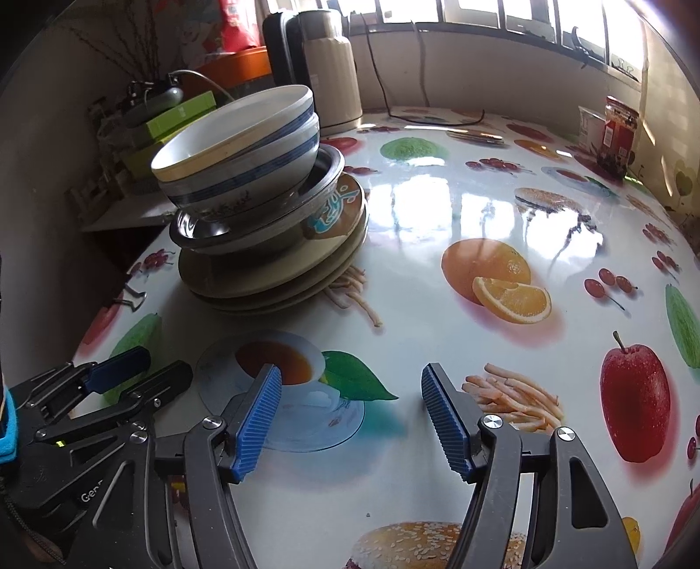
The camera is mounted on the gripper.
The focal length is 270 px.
Give me the depth of pixel (425, 225). (Unit: cm)
=> 19.9 cm.
In three-dimensional space, how far apart are pixel (395, 200) and pixel (254, 433)? (Unit: cm)
=> 21.3 cm.
Is pixel (231, 179) nearer to the camera than pixel (185, 266), or the other way round?
=> Pixel (231, 179).
In this image, is pixel (254, 433) over 14 cm away from the camera?
=> No.
camera to pixel (395, 200) distance pls
(Unit: cm)
=> 22.8 cm.
I'd like the distance from the camera to pixel (280, 487). (Unit: cm)
=> 10.1 cm.
